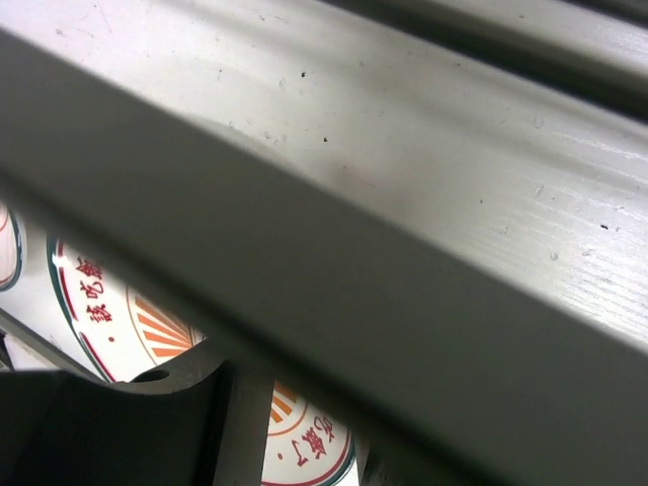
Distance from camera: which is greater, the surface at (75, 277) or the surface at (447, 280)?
the surface at (75, 277)
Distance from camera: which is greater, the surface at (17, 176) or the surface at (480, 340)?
the surface at (17, 176)
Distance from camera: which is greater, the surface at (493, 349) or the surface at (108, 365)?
the surface at (108, 365)
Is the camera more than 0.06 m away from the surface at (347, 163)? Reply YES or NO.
YES
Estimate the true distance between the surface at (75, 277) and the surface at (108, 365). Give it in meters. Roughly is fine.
0.06 m
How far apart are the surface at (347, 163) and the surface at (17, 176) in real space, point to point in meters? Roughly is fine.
0.21 m
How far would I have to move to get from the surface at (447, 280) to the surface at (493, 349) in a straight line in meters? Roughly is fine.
0.03 m
